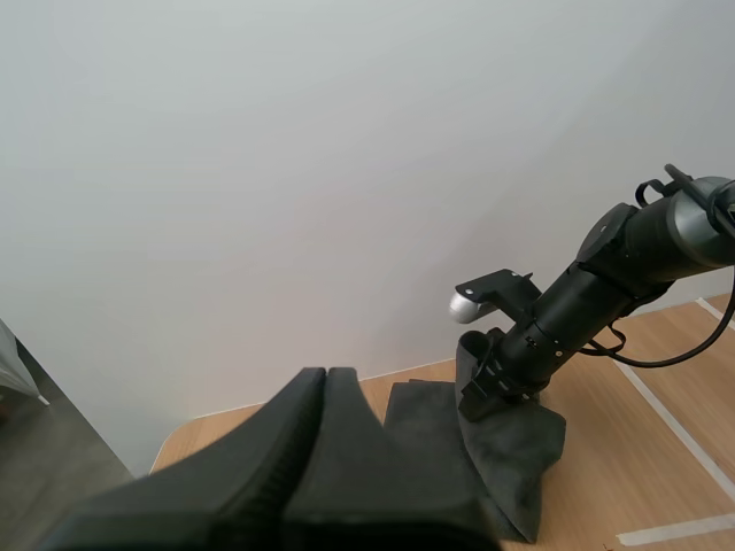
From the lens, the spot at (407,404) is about 609mm away.
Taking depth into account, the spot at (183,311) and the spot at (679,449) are 611mm apart.
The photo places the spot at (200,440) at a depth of 655mm.
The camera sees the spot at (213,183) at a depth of 520mm.
